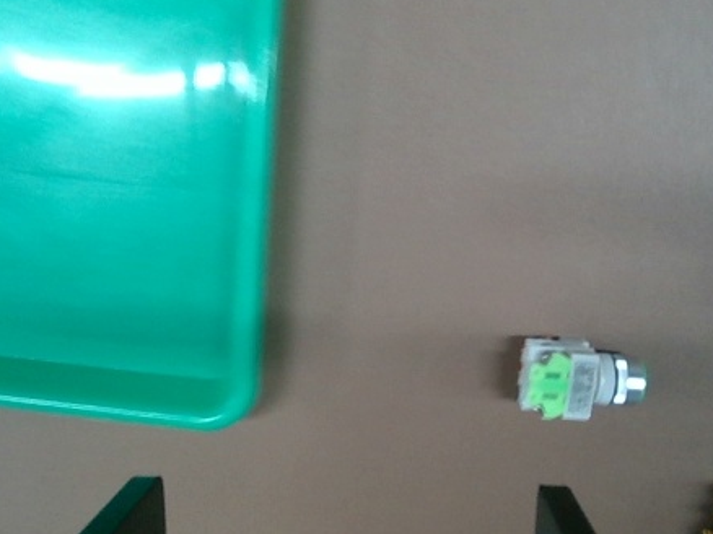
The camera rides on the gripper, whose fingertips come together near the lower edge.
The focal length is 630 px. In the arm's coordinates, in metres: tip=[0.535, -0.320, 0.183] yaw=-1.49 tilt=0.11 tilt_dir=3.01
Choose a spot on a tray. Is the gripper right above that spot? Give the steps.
Tray: pixel (253, 212)
Where the gripper would land: (379, 330)
Error right in the picture: about -0.060 m
Error up in the picture: about 0.068 m
Picture right, in the arm's axes = (cos(yaw), sin(yaw)) = (cos(-1.49), sin(-1.49)) = (0.081, -0.997)
Picture up, in the arm's axes = (-sin(yaw), cos(yaw)) = (0.997, 0.081)
Move = error right * picture right + error up * picture up = -0.060 * (0.081, -0.997) + 0.068 * (0.997, 0.081) = (0.063, 0.065) m
New position = tip + move = (0.535, -0.320) + (0.063, 0.065) = (0.598, -0.255) m
Distance to move = sqrt(0.063^2 + 0.065^2) = 0.091 m
Lined up (within 0.02 m)? 0.091 >= 0.02, so no
